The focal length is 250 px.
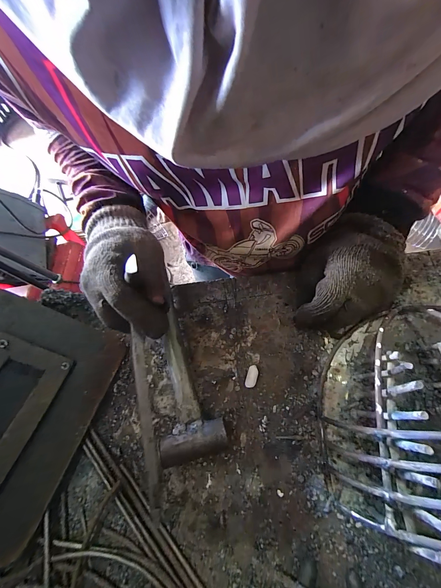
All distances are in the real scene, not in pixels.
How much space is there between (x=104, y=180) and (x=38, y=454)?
0.979 ft

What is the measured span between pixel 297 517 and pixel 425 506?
0.395ft

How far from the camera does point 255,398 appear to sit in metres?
0.29

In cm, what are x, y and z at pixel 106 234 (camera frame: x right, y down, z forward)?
(-11.2, -5.8, 25.0)

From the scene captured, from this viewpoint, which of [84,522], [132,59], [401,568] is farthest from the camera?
[84,522]

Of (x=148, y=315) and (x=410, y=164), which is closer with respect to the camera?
(x=148, y=315)

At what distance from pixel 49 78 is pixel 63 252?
1.24m

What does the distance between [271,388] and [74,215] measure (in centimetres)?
144.8

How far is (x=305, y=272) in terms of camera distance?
0.31 meters

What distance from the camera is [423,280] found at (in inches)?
12.29

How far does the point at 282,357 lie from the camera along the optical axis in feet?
0.99

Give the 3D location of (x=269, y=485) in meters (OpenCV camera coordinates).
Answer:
(0.048, 0.190, 0.254)

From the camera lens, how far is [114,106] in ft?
0.54

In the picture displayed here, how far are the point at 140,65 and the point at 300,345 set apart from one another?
28.6 cm

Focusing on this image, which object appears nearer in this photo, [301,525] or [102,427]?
[301,525]

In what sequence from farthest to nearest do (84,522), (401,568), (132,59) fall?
(84,522) → (401,568) → (132,59)

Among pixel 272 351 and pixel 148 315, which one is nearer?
pixel 148 315

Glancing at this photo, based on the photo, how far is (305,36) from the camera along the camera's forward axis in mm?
138

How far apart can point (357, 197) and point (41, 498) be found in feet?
1.48

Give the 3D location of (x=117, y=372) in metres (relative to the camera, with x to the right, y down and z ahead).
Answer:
(-0.125, 0.094, 0.308)

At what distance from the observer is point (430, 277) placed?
312 millimetres

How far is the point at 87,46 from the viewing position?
13.8 centimetres

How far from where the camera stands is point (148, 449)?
22.5 centimetres
